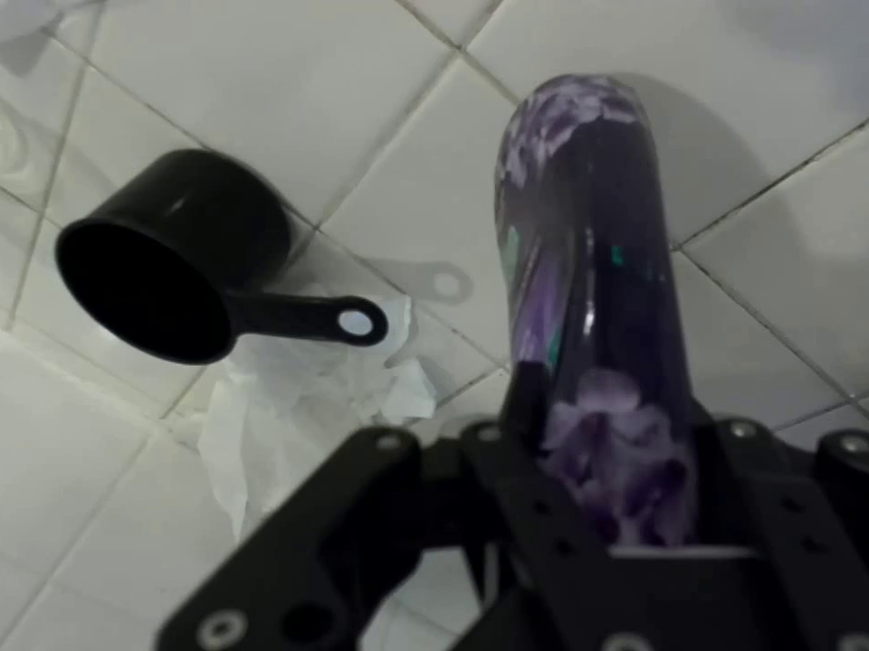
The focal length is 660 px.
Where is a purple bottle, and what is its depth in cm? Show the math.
Position in the image: (577, 174)
Endpoints: (511, 326), (675, 302)
Apparent size = sqrt((675 - 511)^2 + (326 - 302)^2) = 166 px
Real size ≈ 3.9 cm
Distance from the camera = focal length * real size / apparent size = 660 * 3.9 / 166 = 15.5 cm
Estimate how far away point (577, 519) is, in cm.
9.4
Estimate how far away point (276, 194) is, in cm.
29.7
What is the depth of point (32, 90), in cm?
29.3
